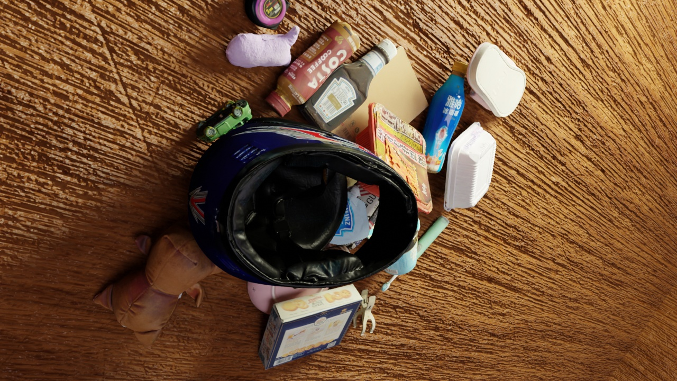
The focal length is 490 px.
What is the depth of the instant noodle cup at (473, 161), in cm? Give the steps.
Endpoints: (475, 122), (464, 208)
Physical size ≈ 18.6 cm
Size in pixels = sqrt((475 - 464)^2 + (208 - 122)^2) = 87 px
Distance = focal length * physical size / size in pixels = 490 * 18.6 / 87 = 104.8 cm
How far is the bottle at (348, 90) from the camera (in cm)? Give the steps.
Endpoints: (311, 124), (392, 42)
Physical size ≈ 19.6 cm
Size in pixels = sqrt((392 - 311)^2 + (124 - 42)^2) = 115 px
Distance = focal length * physical size / size in pixels = 490 * 19.6 / 115 = 83.5 cm
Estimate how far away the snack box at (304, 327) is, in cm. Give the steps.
Endpoints: (261, 339), (360, 306)
Physical size ≈ 21.2 cm
Size in pixels = sqrt((360 - 261)^2 + (339 - 306)^2) = 104 px
Distance = focal length * physical size / size in pixels = 490 * 21.2 / 104 = 99.9 cm
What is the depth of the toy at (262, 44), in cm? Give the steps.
Endpoints: (225, 50), (296, 40)
Physical size ≈ 10.6 cm
Size in pixels = sqrt((296 - 225)^2 + (50 - 40)^2) = 72 px
Distance = focal length * physical size / size in pixels = 490 * 10.6 / 72 = 72.1 cm
